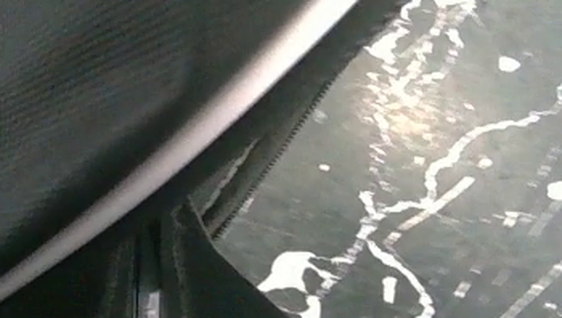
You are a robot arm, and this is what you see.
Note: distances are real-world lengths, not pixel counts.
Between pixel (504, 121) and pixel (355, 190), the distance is 0.05 metres.
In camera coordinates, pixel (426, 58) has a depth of 0.22 metres.
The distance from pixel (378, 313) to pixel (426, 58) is 0.10 metres.
